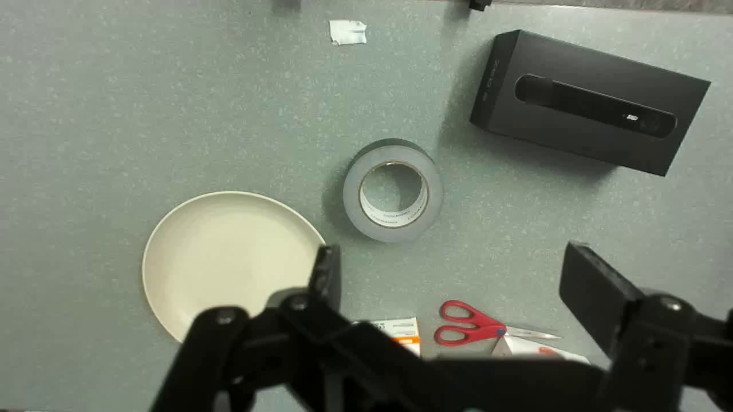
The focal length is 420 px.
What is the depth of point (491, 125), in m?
0.43
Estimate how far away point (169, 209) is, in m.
0.55
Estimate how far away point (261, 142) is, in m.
0.52
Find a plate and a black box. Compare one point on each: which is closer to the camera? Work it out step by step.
Plate: at (229, 257), depth ≈ 55.9 cm
Black box: at (590, 103), depth ≈ 41.5 cm
Compare the depths: 41.5 < 55.9
Closer: black box
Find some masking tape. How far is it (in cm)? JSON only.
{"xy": [393, 232], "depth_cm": 49.7}
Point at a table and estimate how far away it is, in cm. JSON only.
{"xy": [102, 103], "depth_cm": 50.0}
